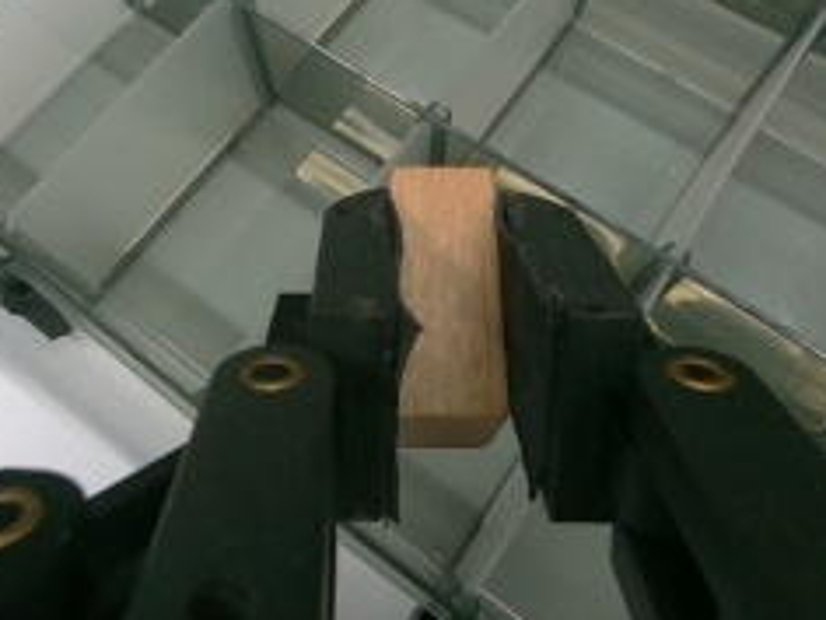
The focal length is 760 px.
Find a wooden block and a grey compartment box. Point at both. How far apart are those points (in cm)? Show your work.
Wooden block: pixel (456, 404), depth: about 8.8 cm
Grey compartment box: pixel (733, 8), depth: about 15.9 cm
Offset across the image: about 9.2 cm
Depth offset = 15.9 - 8.8 = 7.1 cm
Total distance = sqrt(offset across the image^2 + depth offset^2) = sqrt(9.2^2 + 7.1^2) = 11.6 cm
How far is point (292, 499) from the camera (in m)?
0.06
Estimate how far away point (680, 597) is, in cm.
6.5
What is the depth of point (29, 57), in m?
0.18
